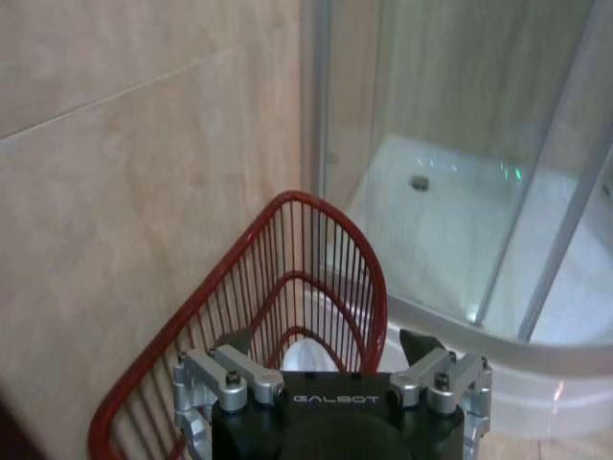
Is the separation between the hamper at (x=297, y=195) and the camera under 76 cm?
Yes.
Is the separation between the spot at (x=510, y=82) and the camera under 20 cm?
No.
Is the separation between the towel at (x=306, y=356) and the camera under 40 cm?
No.
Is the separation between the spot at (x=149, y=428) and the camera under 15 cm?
No.
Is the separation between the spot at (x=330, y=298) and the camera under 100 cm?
Yes.
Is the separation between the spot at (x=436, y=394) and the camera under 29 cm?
Yes.
